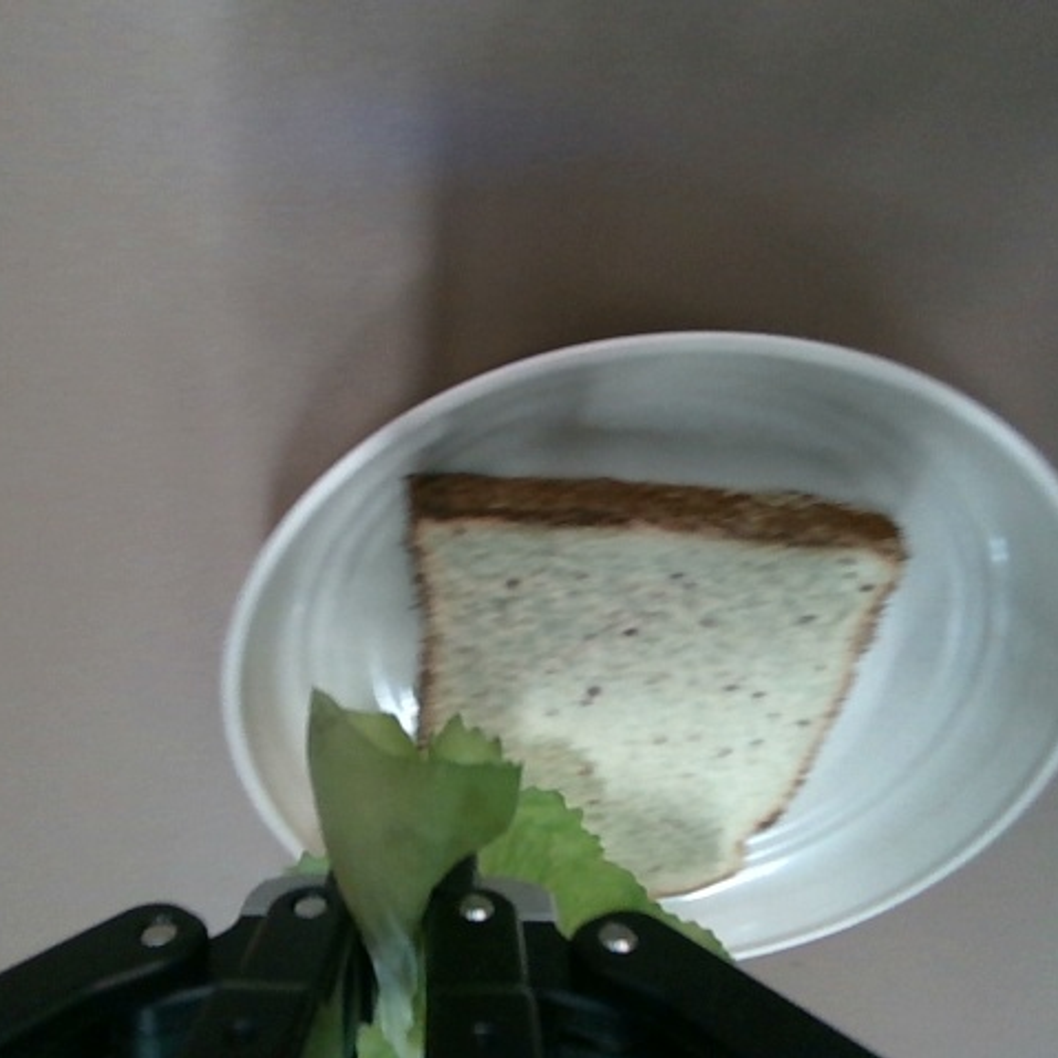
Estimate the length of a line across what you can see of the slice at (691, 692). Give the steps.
Real size ~ 10.2 cm
Endpoints: (423, 671), (839, 704)
Apparent size = sqrt((839 - 423)**2 + (704 - 671)**2) = 417 px
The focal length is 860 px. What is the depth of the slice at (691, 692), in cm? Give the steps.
Distance = focal length * real size / apparent size = 860 * 10.2 / 417 = 21.0 cm
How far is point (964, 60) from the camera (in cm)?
14.6
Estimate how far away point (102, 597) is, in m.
0.215
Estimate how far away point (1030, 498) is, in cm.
16.9
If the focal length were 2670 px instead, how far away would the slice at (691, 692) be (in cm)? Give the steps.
Distance = focal length * real size / apparent size = 2670 * 10.2 / 417 = 65.3 cm
